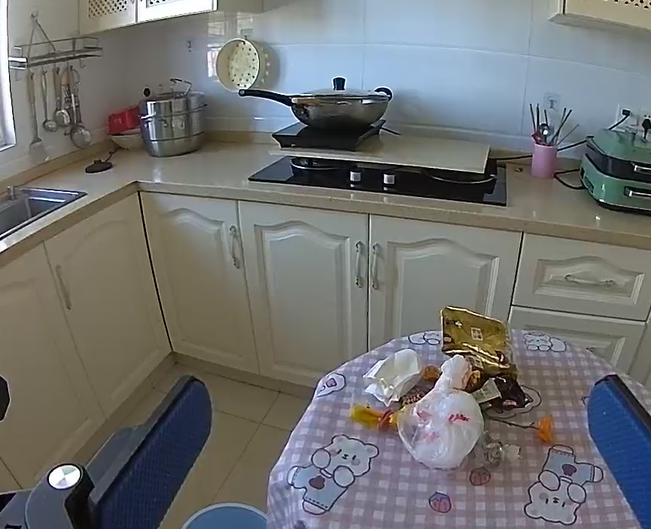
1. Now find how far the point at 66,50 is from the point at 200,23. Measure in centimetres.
Straight line: 60 centimetres.
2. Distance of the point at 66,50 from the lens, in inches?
It's about 62 inches away.
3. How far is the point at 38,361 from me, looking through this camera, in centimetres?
That's 113 centimetres.
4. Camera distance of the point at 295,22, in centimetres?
Somewhere near 161 centimetres.
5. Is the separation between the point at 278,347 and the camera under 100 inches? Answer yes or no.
yes
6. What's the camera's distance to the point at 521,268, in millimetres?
I'd estimate 1131 millimetres.
